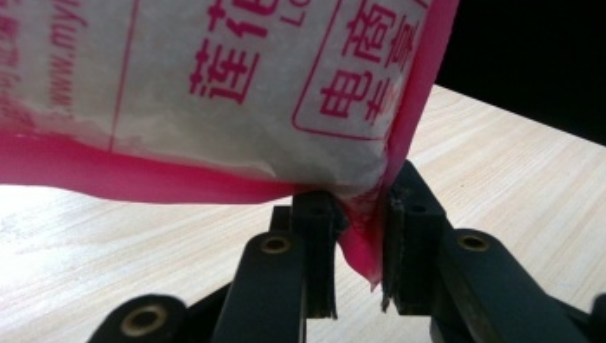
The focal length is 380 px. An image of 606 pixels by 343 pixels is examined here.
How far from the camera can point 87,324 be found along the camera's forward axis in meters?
0.148

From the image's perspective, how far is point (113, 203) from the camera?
20.5 centimetres

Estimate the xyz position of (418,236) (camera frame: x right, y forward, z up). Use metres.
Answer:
(0.023, 0.075, -0.013)

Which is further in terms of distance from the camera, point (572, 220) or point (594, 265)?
point (572, 220)

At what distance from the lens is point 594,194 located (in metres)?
0.226

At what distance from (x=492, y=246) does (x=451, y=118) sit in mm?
258

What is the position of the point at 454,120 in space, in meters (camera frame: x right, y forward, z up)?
(0.126, 0.304, 0.042)

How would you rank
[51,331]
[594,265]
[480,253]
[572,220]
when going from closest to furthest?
[480,253], [51,331], [594,265], [572,220]

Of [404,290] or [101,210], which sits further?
[101,210]

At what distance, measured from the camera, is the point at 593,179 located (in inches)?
9.48

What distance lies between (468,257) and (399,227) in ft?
0.048

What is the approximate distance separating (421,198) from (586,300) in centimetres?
13.9

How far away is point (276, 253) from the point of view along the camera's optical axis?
69 mm

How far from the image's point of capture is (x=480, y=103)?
334mm

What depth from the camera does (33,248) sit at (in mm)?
178

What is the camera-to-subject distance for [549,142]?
0.279 metres

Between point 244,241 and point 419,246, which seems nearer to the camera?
point 419,246

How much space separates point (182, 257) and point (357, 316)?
0.271 ft

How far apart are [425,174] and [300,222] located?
0.179m

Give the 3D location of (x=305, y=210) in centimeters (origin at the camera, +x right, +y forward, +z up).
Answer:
(0.1, 7.8, -0.8)

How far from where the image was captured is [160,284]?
163 mm

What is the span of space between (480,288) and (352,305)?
0.107m

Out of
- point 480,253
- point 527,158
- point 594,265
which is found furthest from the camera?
point 527,158
